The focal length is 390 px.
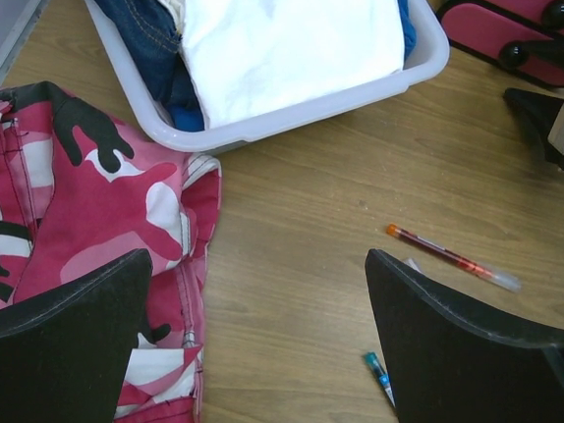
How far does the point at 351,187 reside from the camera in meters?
0.39

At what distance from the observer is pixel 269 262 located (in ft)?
1.14

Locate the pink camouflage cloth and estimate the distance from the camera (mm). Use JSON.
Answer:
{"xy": [76, 197], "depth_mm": 262}

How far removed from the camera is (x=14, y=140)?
0.897 ft

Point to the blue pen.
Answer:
(379,374)

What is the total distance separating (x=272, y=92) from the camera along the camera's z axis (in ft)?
0.96

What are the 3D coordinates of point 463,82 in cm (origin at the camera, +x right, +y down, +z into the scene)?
(21.6, -15.3, 46.0)

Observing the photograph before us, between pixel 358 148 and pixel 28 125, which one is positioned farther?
pixel 358 148

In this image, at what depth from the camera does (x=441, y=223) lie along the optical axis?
0.40 m

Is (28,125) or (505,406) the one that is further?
(28,125)

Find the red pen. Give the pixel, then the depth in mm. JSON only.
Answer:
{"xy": [453, 258], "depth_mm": 377}

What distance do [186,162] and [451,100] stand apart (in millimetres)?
325

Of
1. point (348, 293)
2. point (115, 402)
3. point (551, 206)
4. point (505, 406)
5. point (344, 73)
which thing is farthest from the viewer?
point (551, 206)

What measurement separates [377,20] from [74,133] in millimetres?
253

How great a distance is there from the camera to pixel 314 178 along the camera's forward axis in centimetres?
38.3

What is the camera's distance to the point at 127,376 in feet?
0.81

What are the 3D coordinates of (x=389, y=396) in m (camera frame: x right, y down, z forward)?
(0.091, 0.157, 0.325)

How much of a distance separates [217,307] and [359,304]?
128 mm

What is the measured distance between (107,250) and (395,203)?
27.1cm

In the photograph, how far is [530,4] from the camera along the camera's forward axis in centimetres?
39.8
